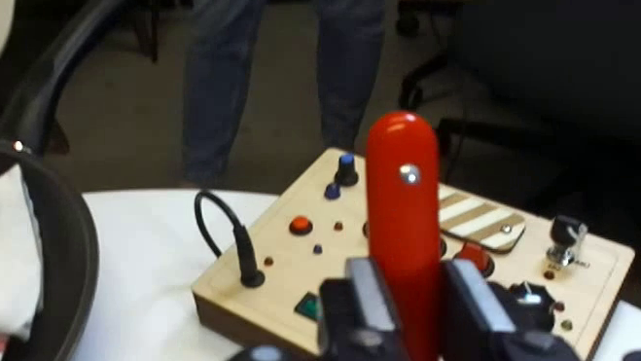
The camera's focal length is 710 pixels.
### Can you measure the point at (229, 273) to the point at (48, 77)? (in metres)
approx. 0.212 metres

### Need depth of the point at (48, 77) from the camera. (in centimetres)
approx. 50.1 centimetres

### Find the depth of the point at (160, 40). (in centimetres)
approx. 203.8 centimetres

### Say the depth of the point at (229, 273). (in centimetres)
approx. 40.6 centimetres

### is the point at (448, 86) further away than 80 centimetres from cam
yes

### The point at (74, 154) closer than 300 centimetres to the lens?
yes

